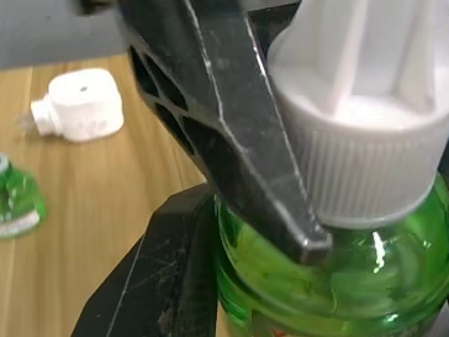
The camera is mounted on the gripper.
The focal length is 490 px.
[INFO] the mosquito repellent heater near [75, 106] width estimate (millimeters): 70
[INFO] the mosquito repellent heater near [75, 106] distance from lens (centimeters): 37
